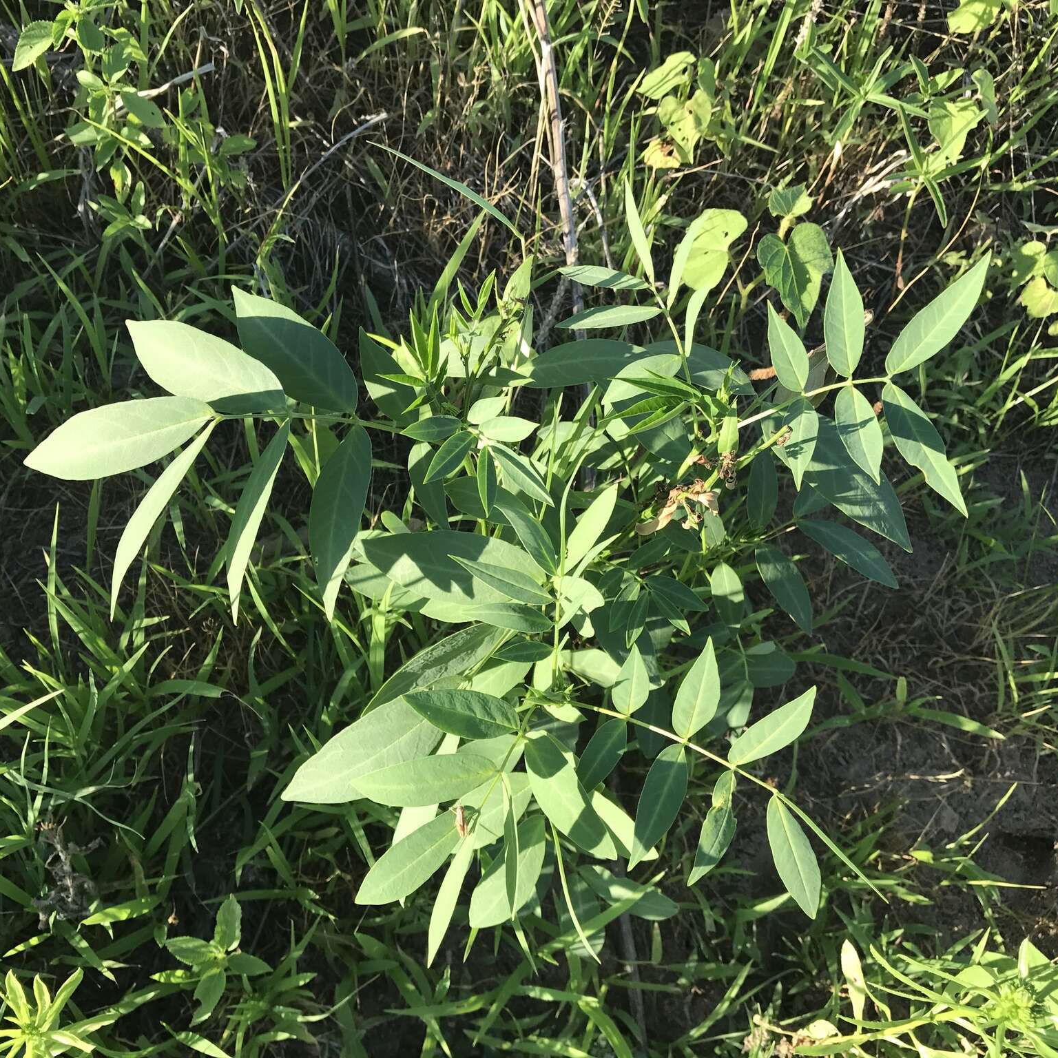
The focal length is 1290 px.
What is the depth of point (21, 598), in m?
0.932
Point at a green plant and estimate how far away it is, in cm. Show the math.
Location: (548, 554)
Edge pixels: (33, 463), (957, 505)
Size in the image = √((957 − 33)² + (505 − 463)²) = 925 px
Physical size ≈ 49.4 cm
Depth = focal length × physical size ÷ size in the image = 1290 × 49.4 ÷ 925 = 68.9 cm
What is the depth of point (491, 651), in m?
0.731
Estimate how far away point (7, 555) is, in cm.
94.3
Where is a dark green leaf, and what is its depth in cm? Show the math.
Location: (252, 514)
Edge pixels: (232, 623), (279, 429)
Size in the image = √((279 − 232)² + (623 − 429)²) = 200 px
Physical size ≈ 9.7 cm
Depth = focal length × physical size ÷ size in the image = 1290 × 9.7 ÷ 200 = 62.6 cm
